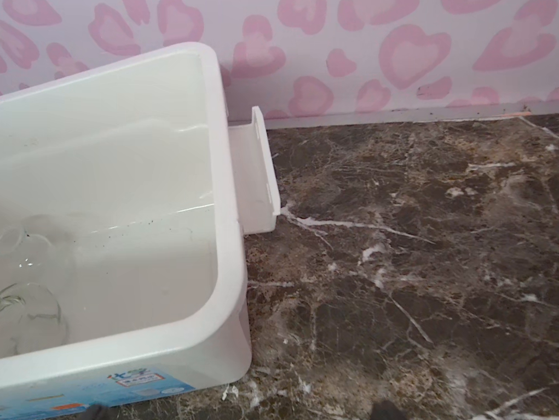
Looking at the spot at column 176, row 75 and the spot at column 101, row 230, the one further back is the spot at column 101, row 230.
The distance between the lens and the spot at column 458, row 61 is 439 millimetres.
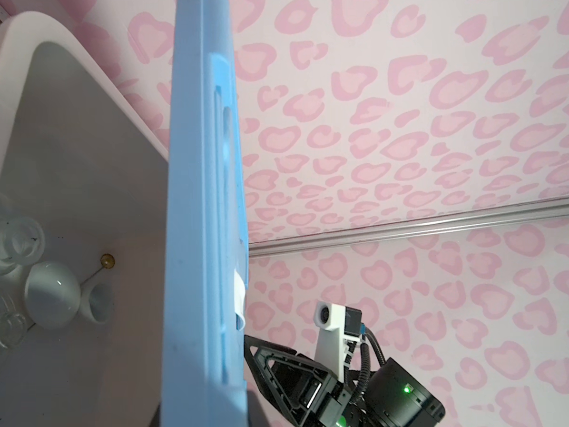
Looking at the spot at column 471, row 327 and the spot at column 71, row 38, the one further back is the spot at column 471, row 327.
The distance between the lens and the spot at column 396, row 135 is 626 millimetres.
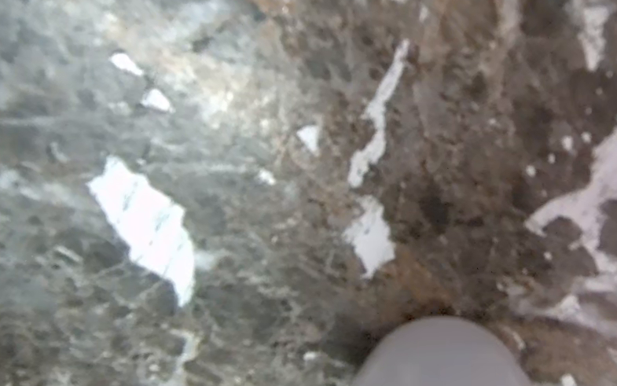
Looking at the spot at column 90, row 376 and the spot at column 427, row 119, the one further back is the spot at column 90, row 376.
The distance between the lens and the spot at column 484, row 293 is 98 millimetres.
